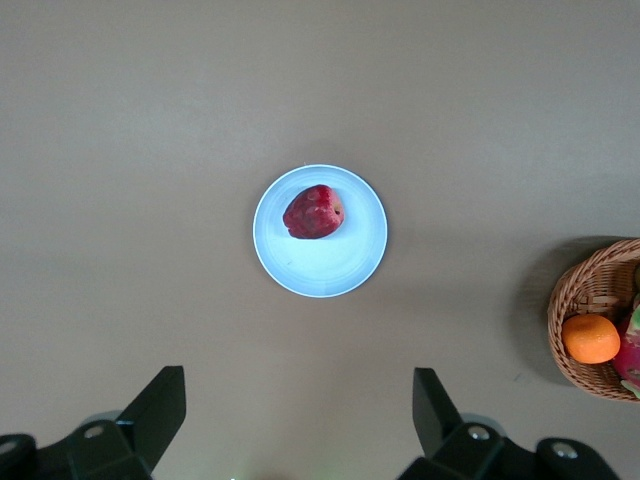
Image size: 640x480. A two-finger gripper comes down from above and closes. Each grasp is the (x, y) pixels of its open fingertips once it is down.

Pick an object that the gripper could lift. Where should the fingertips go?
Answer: [[286, 200], [343, 229]]

